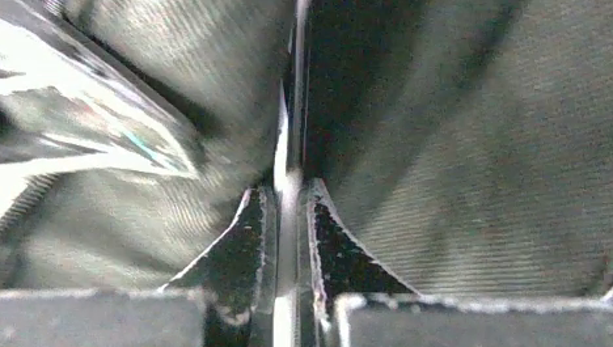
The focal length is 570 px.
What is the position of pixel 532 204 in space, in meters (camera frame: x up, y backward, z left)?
(-0.009, -0.160, -0.063)

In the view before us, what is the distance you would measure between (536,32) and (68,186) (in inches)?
5.38

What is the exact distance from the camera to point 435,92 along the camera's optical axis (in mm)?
178

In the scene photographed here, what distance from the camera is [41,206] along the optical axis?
15.8 centimetres

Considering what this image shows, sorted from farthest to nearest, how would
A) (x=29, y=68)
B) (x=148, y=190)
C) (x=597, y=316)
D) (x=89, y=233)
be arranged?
(x=89, y=233), (x=148, y=190), (x=29, y=68), (x=597, y=316)

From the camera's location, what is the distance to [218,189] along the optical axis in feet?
0.43

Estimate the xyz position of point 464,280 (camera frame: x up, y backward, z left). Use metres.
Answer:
(-0.032, -0.177, -0.048)

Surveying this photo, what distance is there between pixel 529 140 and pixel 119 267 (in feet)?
0.40

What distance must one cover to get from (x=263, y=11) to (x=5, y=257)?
0.374 ft

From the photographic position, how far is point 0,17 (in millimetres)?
102

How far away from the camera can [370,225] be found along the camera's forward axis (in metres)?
0.20

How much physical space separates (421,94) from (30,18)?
0.12 metres

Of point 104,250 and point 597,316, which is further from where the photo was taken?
point 104,250

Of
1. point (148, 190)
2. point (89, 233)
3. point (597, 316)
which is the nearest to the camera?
point (597, 316)

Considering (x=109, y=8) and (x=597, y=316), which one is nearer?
(x=597, y=316)

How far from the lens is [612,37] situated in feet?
0.47

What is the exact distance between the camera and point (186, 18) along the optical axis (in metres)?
0.10

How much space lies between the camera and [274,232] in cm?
10.6

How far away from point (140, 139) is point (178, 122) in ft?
0.04

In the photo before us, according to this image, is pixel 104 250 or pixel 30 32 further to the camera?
pixel 104 250

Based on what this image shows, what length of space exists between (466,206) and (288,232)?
0.09 metres

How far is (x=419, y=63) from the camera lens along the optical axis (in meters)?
0.18

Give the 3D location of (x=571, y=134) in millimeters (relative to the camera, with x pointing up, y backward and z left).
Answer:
(11, -151, -70)
